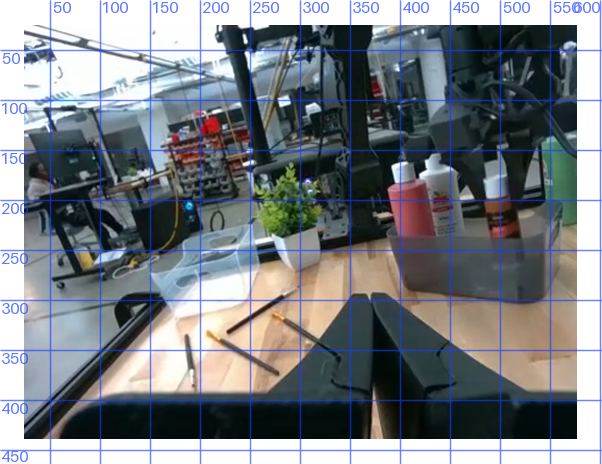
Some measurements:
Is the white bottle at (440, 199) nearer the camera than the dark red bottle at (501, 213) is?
No.

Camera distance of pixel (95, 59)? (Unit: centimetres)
465.4 centimetres.

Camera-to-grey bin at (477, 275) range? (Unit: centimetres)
43.8 centimetres.

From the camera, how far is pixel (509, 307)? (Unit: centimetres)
42.0 centimetres.

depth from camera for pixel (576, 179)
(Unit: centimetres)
56.8 centimetres.

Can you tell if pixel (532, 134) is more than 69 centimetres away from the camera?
No.

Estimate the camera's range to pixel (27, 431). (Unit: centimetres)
42.5 centimetres.

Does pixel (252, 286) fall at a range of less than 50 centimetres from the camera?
No.

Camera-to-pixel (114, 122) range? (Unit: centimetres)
487.2 centimetres.

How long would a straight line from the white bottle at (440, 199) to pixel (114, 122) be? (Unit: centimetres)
511.4 centimetres.

